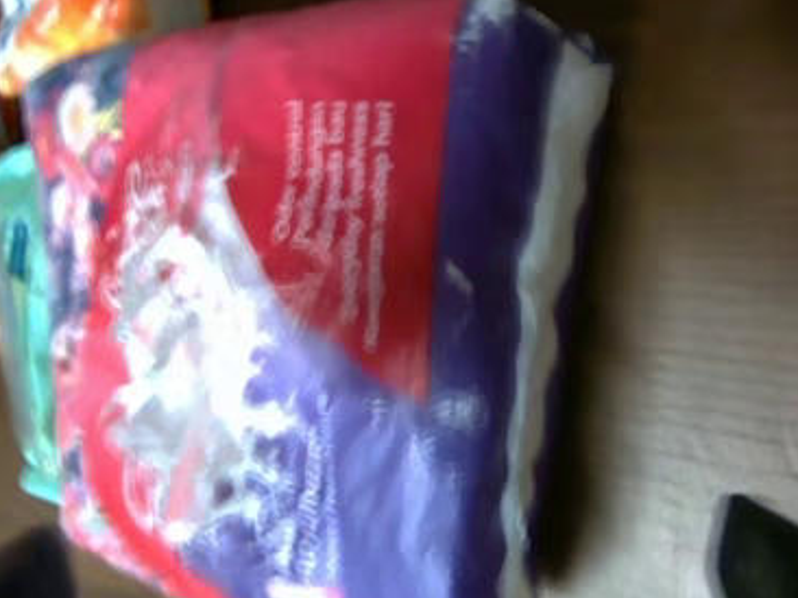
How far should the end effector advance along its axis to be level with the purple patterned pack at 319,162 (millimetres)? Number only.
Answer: 33
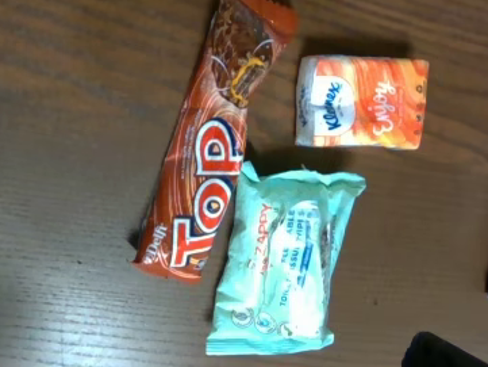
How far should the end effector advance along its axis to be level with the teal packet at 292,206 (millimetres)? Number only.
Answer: 157
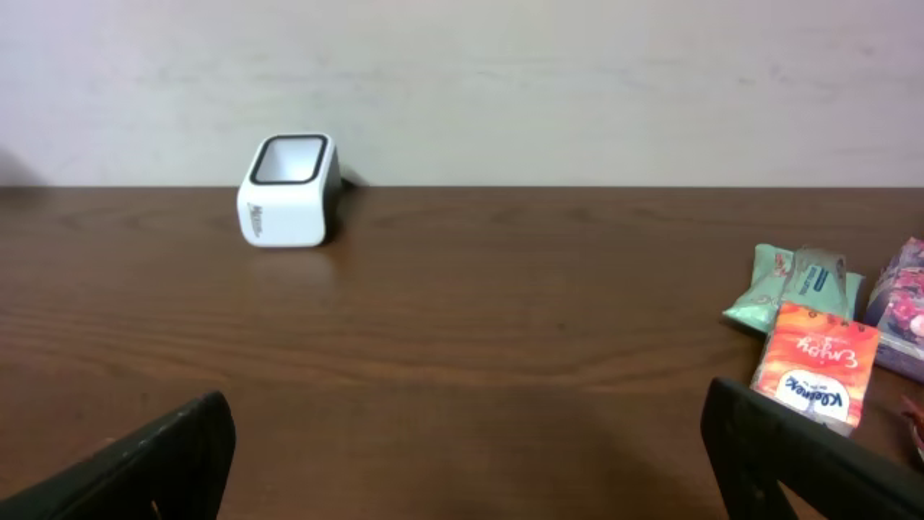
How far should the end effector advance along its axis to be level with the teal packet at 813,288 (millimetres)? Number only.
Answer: 223
